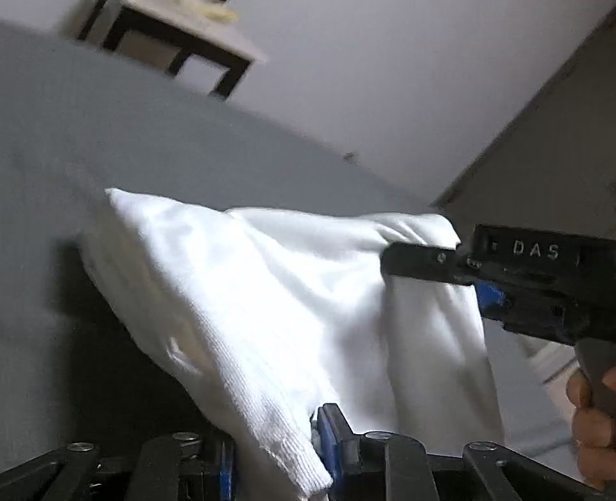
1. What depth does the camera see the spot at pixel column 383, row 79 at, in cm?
Roughly 184.8 centimetres from the viewpoint.
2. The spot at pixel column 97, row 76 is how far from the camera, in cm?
That's 27.4 centimetres.
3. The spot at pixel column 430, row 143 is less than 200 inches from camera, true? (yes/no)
yes
